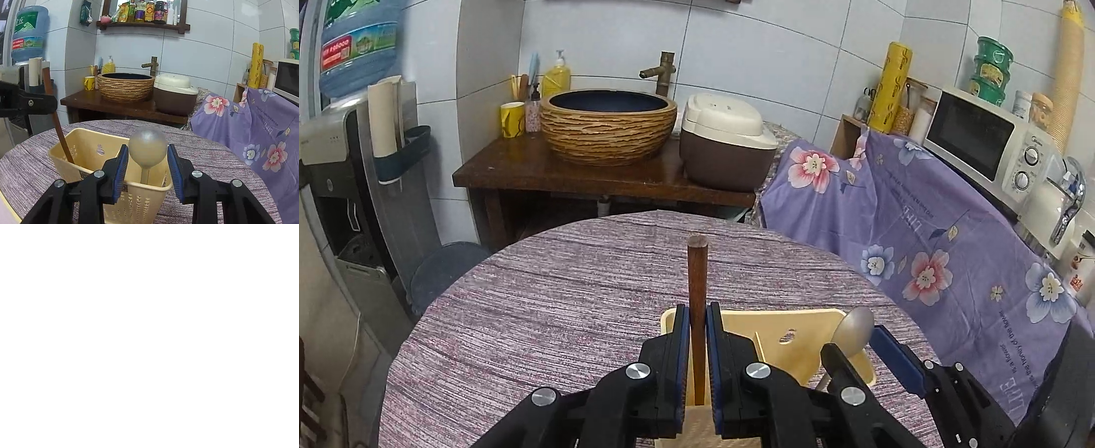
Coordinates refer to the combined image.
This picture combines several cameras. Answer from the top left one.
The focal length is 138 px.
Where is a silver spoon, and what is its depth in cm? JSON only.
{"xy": [148, 148], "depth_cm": 11.7}
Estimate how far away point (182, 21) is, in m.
0.862
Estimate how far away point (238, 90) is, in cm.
98.1
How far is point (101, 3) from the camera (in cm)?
88.0
